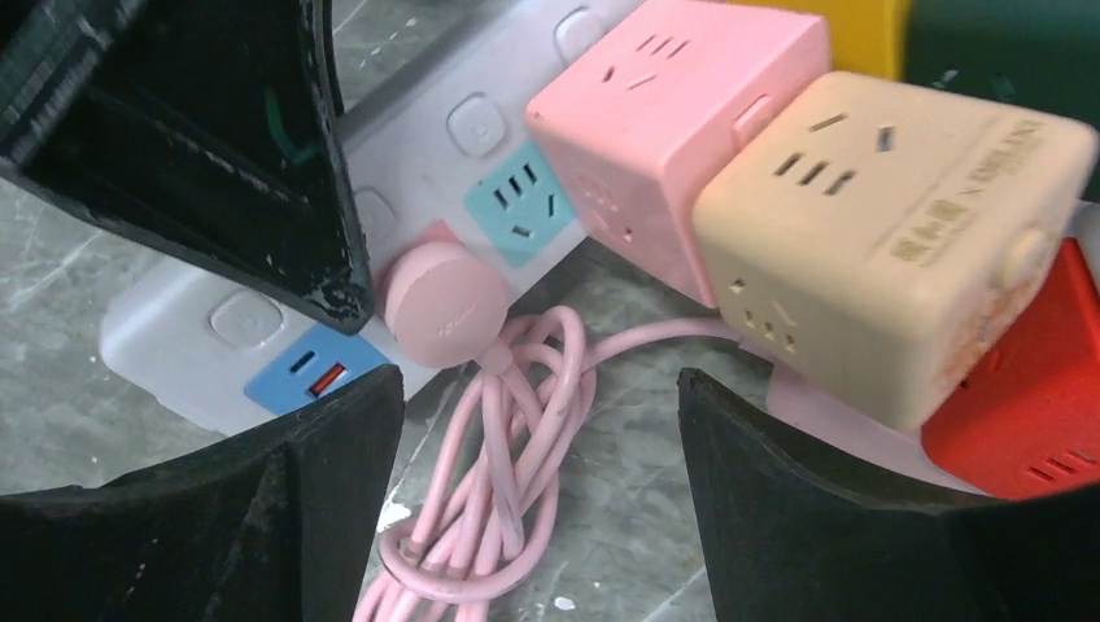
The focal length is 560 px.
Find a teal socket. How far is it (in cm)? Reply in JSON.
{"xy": [519, 200], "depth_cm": 17.5}
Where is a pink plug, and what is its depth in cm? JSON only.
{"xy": [442, 305], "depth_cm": 16.2}
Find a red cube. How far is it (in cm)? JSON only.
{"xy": [1025, 390], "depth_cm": 15.4}
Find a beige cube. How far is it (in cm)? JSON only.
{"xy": [896, 220], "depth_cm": 10.6}
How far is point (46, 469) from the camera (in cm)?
24.7
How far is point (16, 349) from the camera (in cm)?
25.3
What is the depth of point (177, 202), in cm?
12.1
